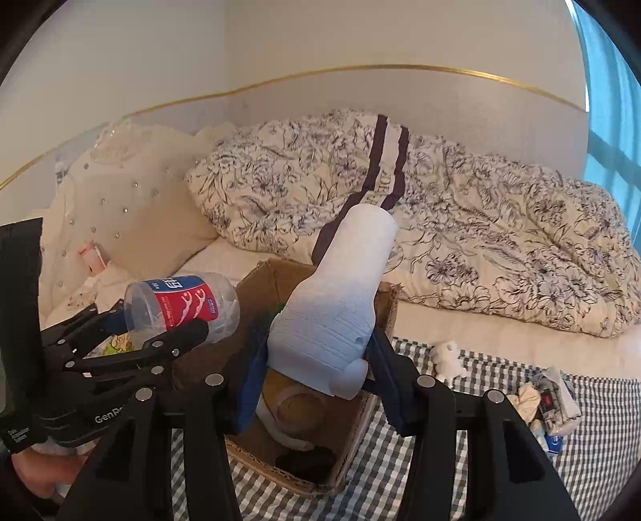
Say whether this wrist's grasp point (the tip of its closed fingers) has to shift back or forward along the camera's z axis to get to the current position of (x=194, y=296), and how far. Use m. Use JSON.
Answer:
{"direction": "forward", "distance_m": 0.036}

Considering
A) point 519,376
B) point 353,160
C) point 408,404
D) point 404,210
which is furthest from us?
point 353,160

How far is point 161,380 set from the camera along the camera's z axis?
92 millimetres

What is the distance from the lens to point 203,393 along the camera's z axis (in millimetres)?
65

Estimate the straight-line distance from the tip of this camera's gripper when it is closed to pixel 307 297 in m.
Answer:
0.036

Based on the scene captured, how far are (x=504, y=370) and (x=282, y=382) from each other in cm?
39.4

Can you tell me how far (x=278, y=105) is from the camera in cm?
118.8

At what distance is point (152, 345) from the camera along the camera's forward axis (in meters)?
0.115

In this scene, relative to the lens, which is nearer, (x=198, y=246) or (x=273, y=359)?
(x=273, y=359)

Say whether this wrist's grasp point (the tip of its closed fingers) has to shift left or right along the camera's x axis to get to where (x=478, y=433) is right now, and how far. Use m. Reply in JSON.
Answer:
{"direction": "right", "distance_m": 0.048}

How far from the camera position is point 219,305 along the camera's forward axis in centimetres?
18.3

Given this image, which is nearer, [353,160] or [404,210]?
[404,210]

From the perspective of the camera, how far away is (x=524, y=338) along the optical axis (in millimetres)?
364

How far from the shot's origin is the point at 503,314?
0.406 meters

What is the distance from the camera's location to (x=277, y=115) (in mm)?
1227

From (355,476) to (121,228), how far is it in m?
1.172

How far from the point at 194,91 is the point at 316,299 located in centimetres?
161.3

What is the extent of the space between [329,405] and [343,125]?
2.593 ft

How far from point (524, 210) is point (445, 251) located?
1.138 feet

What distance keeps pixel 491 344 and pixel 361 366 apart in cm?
43.5

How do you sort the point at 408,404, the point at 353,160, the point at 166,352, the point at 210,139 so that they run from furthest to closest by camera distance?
the point at 210,139 > the point at 353,160 > the point at 166,352 > the point at 408,404

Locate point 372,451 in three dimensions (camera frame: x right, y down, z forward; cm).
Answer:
(7.2, 25.1, 26.8)

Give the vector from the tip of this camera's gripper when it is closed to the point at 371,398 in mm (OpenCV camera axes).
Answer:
(50, 92, 89)

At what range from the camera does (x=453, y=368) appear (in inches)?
13.15

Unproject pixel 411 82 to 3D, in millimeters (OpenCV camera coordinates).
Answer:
(417, -851, 834)

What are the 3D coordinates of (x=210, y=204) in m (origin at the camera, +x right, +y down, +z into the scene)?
(-0.358, -0.209, 0.730)

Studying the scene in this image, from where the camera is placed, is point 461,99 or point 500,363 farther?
point 461,99
